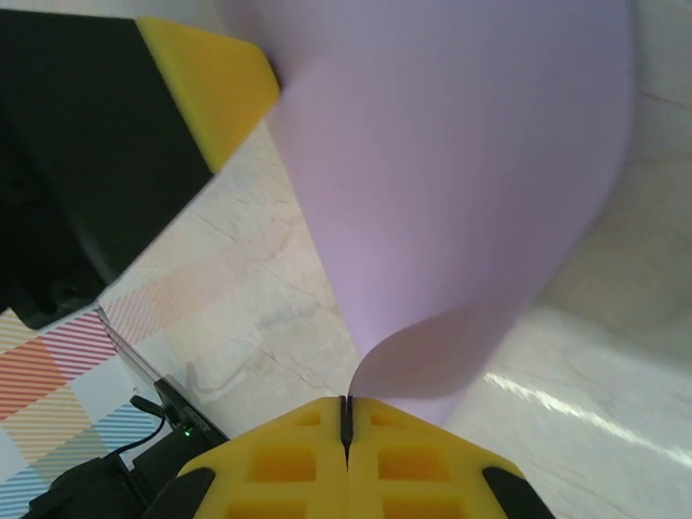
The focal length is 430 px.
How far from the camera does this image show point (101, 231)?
0.296 ft

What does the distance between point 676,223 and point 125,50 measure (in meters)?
0.11

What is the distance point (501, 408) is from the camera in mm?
118

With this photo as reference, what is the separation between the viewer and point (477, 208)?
3.75 inches

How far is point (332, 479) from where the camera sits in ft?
0.20

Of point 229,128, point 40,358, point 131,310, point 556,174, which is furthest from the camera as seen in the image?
point 40,358

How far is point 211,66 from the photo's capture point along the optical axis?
0.10m

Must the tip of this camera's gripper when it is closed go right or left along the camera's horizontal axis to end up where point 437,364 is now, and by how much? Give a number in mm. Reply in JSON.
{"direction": "right", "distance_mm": 28}

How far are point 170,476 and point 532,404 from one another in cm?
36.5

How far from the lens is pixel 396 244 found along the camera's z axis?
0.389ft

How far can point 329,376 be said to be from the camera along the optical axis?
0.18m

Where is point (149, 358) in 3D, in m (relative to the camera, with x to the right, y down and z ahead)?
(-0.213, 0.109, 0.472)

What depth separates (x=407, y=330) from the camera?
0.13 meters

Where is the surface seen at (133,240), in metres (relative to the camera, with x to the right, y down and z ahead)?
(-0.046, -0.004, 0.093)

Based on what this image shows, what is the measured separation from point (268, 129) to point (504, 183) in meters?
0.08

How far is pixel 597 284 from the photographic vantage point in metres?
0.08

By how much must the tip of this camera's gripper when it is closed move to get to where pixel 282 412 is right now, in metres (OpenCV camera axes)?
(-0.035, 0.053, 0.154)

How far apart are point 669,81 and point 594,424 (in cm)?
7.5

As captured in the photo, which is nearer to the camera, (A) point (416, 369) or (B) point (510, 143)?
(B) point (510, 143)

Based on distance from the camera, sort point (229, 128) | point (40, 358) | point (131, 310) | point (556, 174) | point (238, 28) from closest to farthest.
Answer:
point (556, 174), point (229, 128), point (238, 28), point (131, 310), point (40, 358)

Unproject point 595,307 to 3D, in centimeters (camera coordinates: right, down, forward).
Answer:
(5.2, 1.0, 8.6)

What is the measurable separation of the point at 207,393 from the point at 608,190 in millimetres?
346

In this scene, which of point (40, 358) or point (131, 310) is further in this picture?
point (40, 358)

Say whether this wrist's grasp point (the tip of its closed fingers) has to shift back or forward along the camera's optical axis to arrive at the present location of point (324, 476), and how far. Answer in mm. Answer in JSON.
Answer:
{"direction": "back", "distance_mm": 31}

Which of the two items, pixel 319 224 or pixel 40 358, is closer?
pixel 319 224

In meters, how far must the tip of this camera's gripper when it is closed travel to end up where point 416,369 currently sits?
0.05
